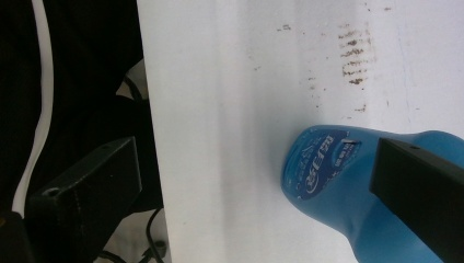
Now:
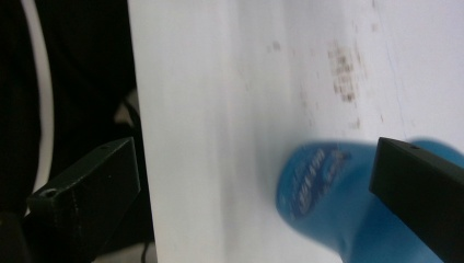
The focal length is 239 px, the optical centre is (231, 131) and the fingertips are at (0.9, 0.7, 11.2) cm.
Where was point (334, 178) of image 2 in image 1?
[343, 162]
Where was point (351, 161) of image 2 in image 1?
[361, 147]
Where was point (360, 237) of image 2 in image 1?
[369, 222]
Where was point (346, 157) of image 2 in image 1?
[356, 142]
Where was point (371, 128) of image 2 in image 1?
[376, 113]
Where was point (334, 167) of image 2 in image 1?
[342, 152]
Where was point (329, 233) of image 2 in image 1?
[337, 218]
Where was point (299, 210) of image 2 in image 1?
[305, 192]
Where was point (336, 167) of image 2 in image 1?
[345, 151]
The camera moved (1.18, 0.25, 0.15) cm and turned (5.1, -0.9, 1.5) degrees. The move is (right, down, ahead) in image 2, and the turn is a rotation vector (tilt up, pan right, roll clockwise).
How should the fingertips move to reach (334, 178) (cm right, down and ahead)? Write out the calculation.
In image 1: (343, 162)
Lens distortion: small
Corrected for the turn = (343, 162) rotated by (-5.1, 0.9, -1.5) degrees = (350, 181)
Disparity in x = 350 - 334 = 16 px
Pixels from centre = 350 - 231 = 119 px
Depth = (focal length * move right - pixels from centre * move ahead) / disparity = (239 * 1.18 - 119 * 0.15) / 16 = (282.02 - 17.85) / 16 = 264.17 / 16 = 16.5 cm
Right of the camera = (x - centre x) * depth / focal length = (334 - 231) * 16.5 / 239 = 7.1 cm
Down from the camera = (y - centre y) * depth / focal length = (178 - 131) * 16.5 / 239 = 3.2 cm
Offset = (right, down, depth) - fingertips = (7.1, 3.2, 16.5) - (0.9, 0.7, 11.2) = (6.2, 2.5, 5.3) cm
Would the fingertips close on that exact spot? no
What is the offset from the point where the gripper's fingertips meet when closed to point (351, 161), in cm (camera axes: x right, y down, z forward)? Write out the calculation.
In image 1: (361, 147)
Lens distortion: small
Corrected for the turn = (361, 147) rotated by (-5.1, 0.9, -1.5) degrees = (368, 165)
Disparity in x = 368 - 351 = 17 px
Pixels from centre = 368 - 231 = 137 px
Depth = (focal length * move right - pixels from centre * move ahead) / disparity = (239 * 1.18 - 137 * 0.15) / 17 = (282.02 - 20.55) / 17 = 261.47 / 17 = 15.4 cm
Right of the camera = (x - centre x) * depth / focal length = (351 - 231) * 15.4 / 239 = 7.7 cm
Down from the camera = (y - centre y) * depth / focal length = (161 - 131) * 15.4 / 239 = 1.9 cm
Offset = (right, down, depth) - fingertips = (7.7, 1.9, 15.4) - (0.9, 0.7, 11.2) = (6.8, 1.2, 4.2) cm
Would the fingertips close on that exact spot? no
